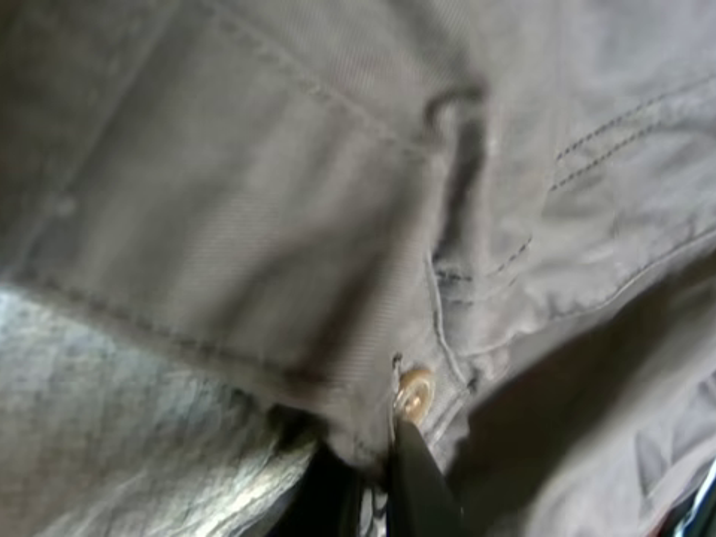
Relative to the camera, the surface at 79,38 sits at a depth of 8 cm.
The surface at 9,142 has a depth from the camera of 7 cm.
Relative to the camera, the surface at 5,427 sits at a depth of 8 cm.
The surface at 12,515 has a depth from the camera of 8 cm.
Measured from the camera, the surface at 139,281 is 9 cm away.
